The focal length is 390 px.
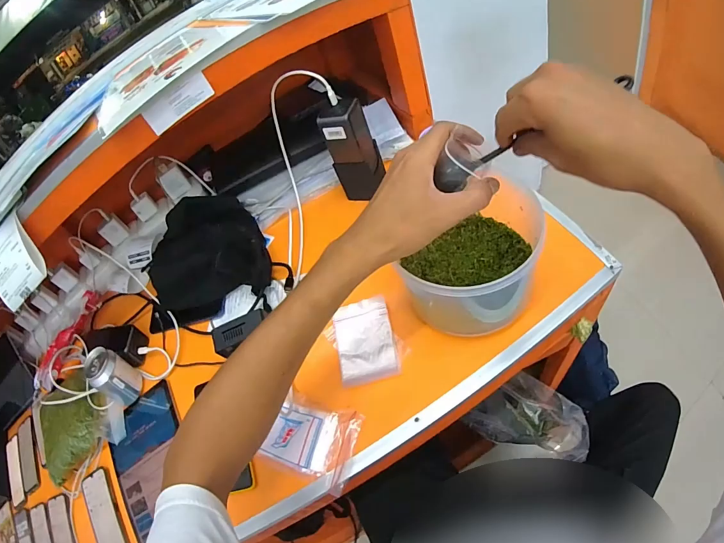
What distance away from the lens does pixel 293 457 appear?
1.354ft

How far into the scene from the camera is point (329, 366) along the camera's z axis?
475mm

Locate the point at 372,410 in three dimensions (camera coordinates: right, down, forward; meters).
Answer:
(0.010, 0.161, 0.435)

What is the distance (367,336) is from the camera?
1.583 ft

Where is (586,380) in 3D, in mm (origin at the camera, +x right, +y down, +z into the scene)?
(551, 264, 824)

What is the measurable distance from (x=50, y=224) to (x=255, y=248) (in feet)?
1.051

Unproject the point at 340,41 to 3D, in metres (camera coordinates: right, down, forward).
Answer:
(-0.057, -0.498, 0.741)

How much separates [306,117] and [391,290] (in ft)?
1.154

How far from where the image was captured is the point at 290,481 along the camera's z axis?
40.4 cm

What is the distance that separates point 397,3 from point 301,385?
53.9cm

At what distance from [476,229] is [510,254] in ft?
0.194

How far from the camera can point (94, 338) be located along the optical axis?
0.551 m

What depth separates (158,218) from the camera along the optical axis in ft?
2.252

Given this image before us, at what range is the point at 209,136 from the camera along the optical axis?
74.0 cm

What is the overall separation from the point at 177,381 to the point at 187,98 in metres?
0.402

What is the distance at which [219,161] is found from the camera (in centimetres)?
122.6

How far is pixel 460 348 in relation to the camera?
0.452 meters

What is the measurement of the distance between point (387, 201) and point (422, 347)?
21.3cm
